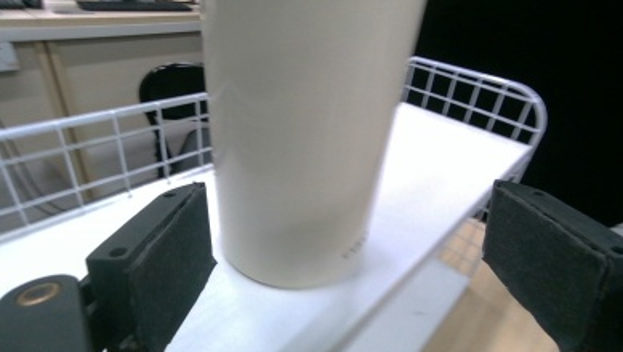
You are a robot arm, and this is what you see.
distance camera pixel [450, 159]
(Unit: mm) 284 millimetres
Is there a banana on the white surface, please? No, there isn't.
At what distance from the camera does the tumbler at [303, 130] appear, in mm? 116 millimetres
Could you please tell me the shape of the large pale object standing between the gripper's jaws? It is shaped like an upright cylinder that narrows slightly toward the bottom.
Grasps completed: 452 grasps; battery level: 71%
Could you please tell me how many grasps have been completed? 452 grasps
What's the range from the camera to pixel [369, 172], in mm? 139 millimetres
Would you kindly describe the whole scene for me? A large pale cylindrical object stands on a white surface edged with a white wire rail, with two dark gripper jaws on either side of it. In the blurry background there is a black chair near a desk on the left, and a dark area on the right.
